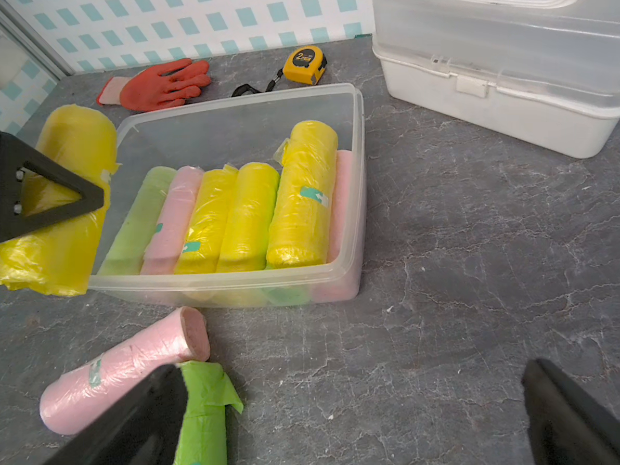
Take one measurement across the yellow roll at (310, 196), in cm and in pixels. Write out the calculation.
Real size ≈ 4.7 cm
Edge pixels: (277, 192), (330, 199)
Size in the image = √((330 − 277)² + (199 − 192)²) = 53 px
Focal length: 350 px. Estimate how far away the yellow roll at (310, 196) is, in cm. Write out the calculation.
Depth = focal length × real size ÷ size in the image = 350 × 4.7 ÷ 53 = 31.0 cm
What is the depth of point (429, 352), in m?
0.30
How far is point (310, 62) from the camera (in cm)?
51.8
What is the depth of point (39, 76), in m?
0.74
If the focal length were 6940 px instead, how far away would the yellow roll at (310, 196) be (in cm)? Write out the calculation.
Depth = focal length × real size ÷ size in the image = 6940 × 4.7 ÷ 53 = 615.4 cm
